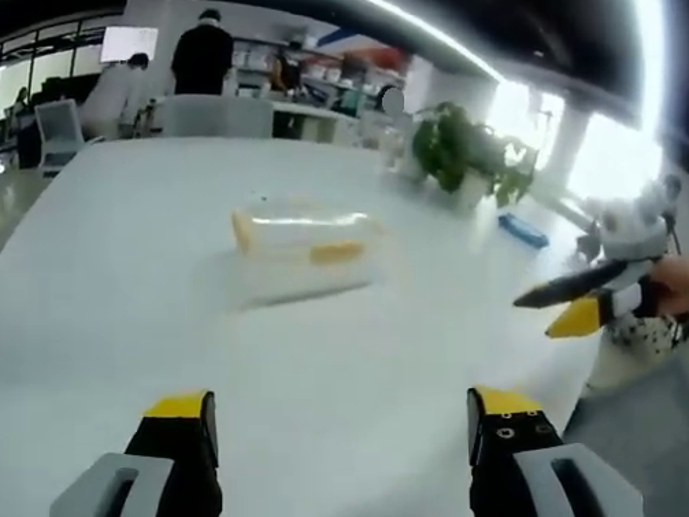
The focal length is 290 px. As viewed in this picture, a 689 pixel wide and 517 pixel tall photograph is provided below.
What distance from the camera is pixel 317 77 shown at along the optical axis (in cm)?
431.3

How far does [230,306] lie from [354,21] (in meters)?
5.411

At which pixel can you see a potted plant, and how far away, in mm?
(460, 150), 703 mm

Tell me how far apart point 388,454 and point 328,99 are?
5.323 metres

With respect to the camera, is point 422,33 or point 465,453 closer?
point 465,453

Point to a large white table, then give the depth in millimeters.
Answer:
(102, 325), 206 millimeters

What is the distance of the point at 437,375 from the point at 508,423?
0.214m

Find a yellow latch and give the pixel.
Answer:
(337, 253)

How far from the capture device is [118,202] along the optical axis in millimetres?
400

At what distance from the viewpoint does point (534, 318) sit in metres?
0.402

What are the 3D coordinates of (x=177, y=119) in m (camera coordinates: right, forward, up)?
(-0.598, 0.832, 0.496)

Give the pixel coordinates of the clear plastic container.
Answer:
(304,251)

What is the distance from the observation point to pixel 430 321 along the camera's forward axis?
34.4cm

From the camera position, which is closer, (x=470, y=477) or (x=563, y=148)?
(x=470, y=477)

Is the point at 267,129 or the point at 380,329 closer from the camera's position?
the point at 380,329

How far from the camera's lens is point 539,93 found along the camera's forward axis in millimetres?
1658

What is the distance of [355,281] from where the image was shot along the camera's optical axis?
378mm

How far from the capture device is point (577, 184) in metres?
3.315

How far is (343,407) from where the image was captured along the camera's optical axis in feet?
0.721

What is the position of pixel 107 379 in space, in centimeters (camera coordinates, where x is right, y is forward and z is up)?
(-19.8, 16.7, -10.1)

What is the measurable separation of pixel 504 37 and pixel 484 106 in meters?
1.609
